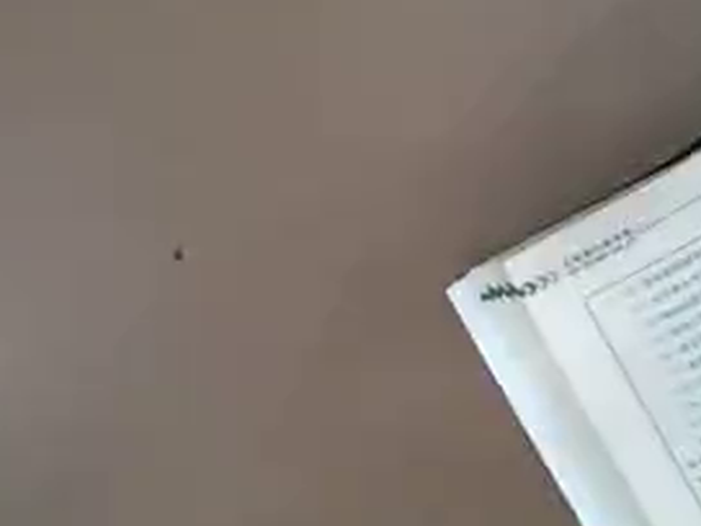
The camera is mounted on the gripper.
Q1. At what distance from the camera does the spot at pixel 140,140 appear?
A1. 0.356 m

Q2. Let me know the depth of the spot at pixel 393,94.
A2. 0.355 m

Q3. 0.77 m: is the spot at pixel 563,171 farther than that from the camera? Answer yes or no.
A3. no

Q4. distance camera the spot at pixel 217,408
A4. 0.365 m

